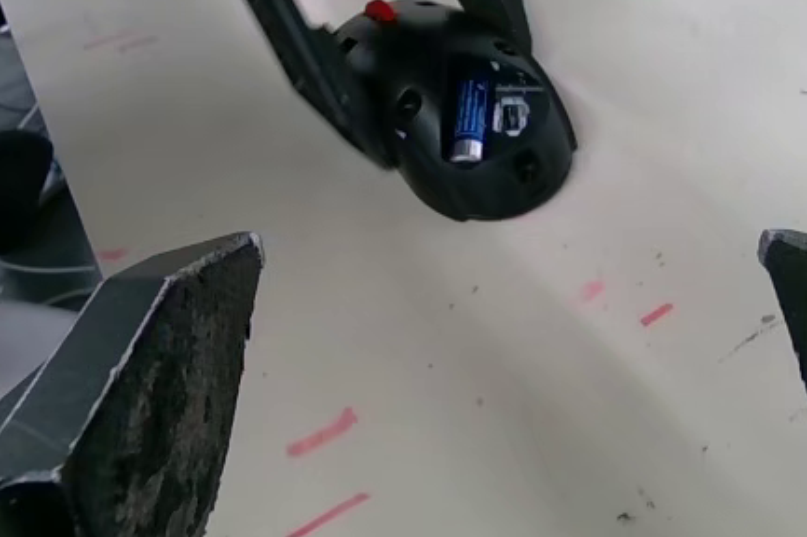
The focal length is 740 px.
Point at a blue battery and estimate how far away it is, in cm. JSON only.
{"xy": [472, 88], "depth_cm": 23.6}
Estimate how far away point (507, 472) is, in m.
0.191
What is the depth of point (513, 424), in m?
0.199
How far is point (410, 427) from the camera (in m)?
0.200
